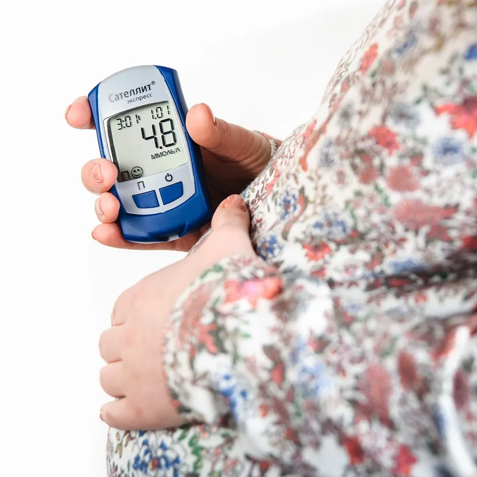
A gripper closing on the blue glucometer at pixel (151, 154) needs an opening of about 2in.
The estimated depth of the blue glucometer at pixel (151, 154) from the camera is 17in.
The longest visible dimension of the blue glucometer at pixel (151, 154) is 4in.
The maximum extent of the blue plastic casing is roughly 4in.
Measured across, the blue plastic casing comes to 2in.
